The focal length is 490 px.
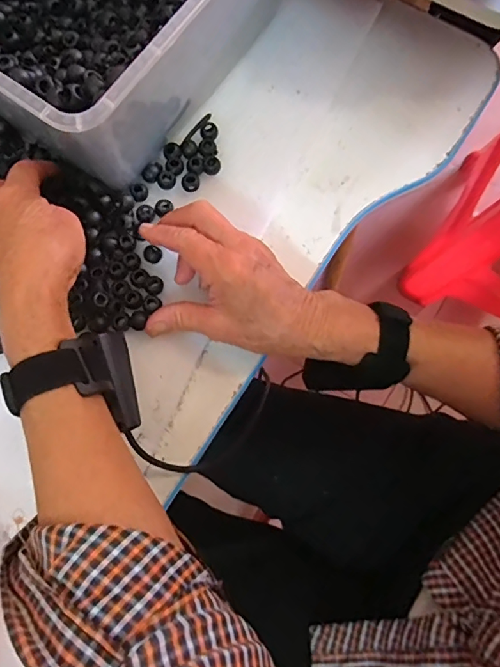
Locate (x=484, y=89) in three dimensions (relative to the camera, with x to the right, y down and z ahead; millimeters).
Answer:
(209, -224, 461)

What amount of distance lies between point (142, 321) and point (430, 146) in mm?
300

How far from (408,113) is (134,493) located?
15.86 inches

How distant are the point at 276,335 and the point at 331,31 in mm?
310

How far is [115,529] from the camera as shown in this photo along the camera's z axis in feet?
0.77

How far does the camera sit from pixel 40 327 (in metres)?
0.27

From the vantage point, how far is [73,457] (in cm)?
24.5

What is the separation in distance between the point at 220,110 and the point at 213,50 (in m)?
0.06

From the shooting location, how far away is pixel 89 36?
1.289ft

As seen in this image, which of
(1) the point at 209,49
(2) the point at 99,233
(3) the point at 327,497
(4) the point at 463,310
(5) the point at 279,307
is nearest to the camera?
(5) the point at 279,307

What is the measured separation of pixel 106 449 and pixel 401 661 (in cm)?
30.7

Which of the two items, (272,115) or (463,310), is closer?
(272,115)

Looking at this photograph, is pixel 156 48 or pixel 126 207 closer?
pixel 156 48

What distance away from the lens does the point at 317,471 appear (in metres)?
0.47

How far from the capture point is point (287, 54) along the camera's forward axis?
17.59 inches

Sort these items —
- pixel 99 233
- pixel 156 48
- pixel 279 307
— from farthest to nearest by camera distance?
pixel 99 233 → pixel 279 307 → pixel 156 48

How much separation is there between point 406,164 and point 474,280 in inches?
22.39

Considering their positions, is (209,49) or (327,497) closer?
(209,49)

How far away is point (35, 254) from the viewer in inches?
11.06

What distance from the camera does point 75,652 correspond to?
209 mm

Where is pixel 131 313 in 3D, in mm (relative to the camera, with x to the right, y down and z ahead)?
(-97, -16, 379)

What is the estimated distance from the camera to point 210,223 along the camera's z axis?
0.35 m

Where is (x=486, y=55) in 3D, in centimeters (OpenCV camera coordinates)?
(21.6, -26.0, 47.0)
